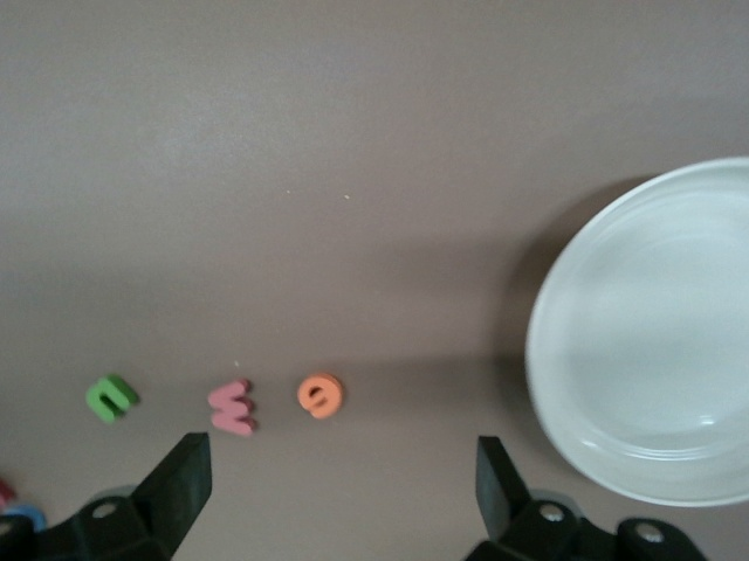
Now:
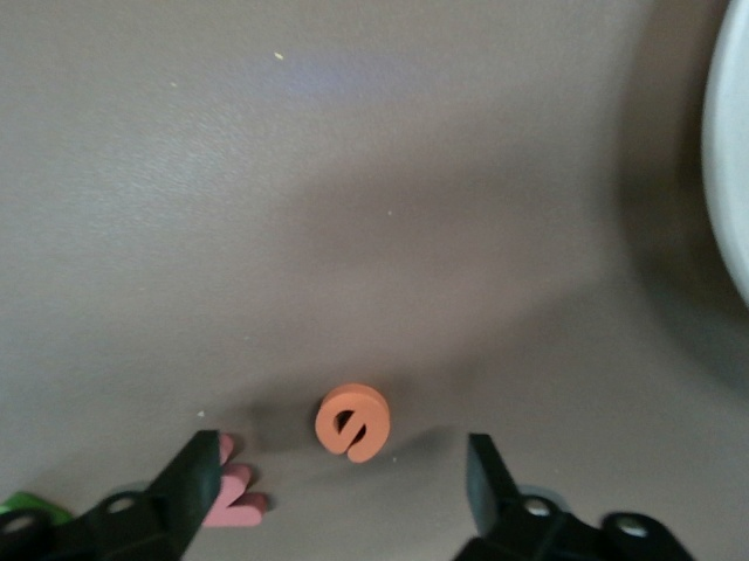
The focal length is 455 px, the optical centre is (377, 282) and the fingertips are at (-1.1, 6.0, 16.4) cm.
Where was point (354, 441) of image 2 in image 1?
[317, 405]
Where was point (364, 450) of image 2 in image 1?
[322, 412]
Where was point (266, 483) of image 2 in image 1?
[258, 414]
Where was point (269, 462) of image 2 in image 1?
[264, 402]
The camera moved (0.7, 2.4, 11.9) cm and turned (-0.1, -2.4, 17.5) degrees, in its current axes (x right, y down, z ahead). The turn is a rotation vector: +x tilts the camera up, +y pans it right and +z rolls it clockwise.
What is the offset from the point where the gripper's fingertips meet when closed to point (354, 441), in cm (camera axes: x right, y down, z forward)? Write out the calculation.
Match in image 1: (317, 405)
Lens distortion: small
Corrected for the turn = (317, 405) rotated by (0.1, 2.4, -17.5) degrees = (375, 413)
Parallax in y = 413 - 441 = -28 px
Pixels from centre = 413 - 282 = 131 px
Depth = (focal length * move down - pixels from centre * move ahead) / parallax = (455 * 2.4 - 131 * 11.9) / (-28) = (1092 - 1558.9) / (-28) = -466.9 / (-28) = 16.7 cm
Right of the camera = (x - centre x) * depth / focal length = (354 - 377) * 16.7 / 455 = -0.8 cm
Down from the camera = (y - centre y) * depth / focal length = (441 - 282) * 16.7 / 455 = 5.8 cm
From the fingertips = (right, down, depth) - fingertips = (-0.8, 5.8, 16.7) - (-1.1, 6.0, 16.4) = (0.3, -0.2, 0.3) cm
Would the fingertips close on that exact spot? yes
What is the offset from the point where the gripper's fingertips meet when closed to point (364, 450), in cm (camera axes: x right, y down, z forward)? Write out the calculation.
Match in image 1: (322, 412)
Lens distortion: small
Corrected for the turn = (322, 412) rotated by (0.1, 2.4, -17.5) degrees = (382, 418)
Parallax in y = 418 - 450 = -32 px
Pixels from centre = 418 - 282 = 136 px
Depth = (focal length * move down - pixels from centre * move ahead) / parallax = (455 * 2.4 - 136 * 11.9) / (-32) = (1092 - 1618.4) / (-32) = -526.4 / (-32) = 16.4 cm
Right of the camera = (x - centre x) * depth / focal length = (364 - 377) * 16.4 / 455 = -0.5 cm
Down from the camera = (y - centre y) * depth / focal length = (450 - 282) * 16.4 / 455 = 6.1 cm
From the fingertips = (right, down, depth) - fingertips = (-0.5, 6.1, 16.4) - (-1.1, 6.0, 16.4) = (0.6, 0.1, 0.0) cm
Would the fingertips close on that exact spot? yes
